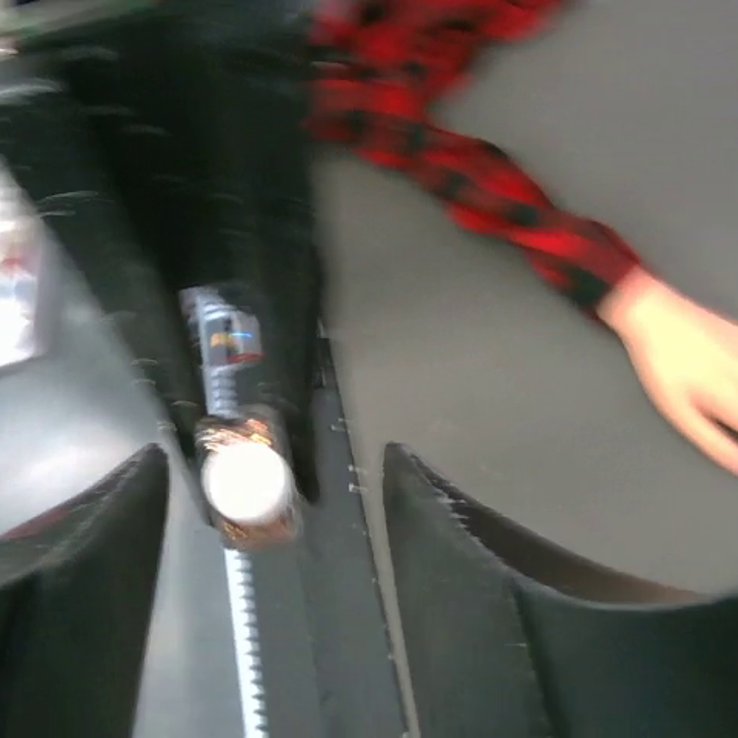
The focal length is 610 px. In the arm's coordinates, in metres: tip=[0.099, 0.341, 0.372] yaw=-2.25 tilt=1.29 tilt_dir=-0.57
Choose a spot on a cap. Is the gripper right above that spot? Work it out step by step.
Cap: at (246, 485)
Spot straight below the gripper: (292, 466)
Error right in the image ~ 0.007 m (as if seen from straight overhead; perspective puts the point's pixel left of the landing spot)
Error up in the image ~ -0.015 m
Image right, in the arm's axes = (cos(yaw), sin(yaw)) = (cos(-2.25), sin(-2.25)) = (-0.628, -0.778)
Image up, in the arm's axes = (-sin(yaw), cos(yaw)) = (0.778, -0.628)
Move = error right * image right + error up * image up = 0.007 * (-0.628, -0.778) + (-0.015) * (0.778, -0.628) = (-0.016, 0.004) m
Goal = tip + move = (0.099, 0.341) + (-0.016, 0.004) = (0.083, 0.345) m
Length of the move = sqrt((-0.016)**2 + 0.004**2) = 0.016 m
Lined up (within 0.02 m)? 0.016 < 0.02, so yes
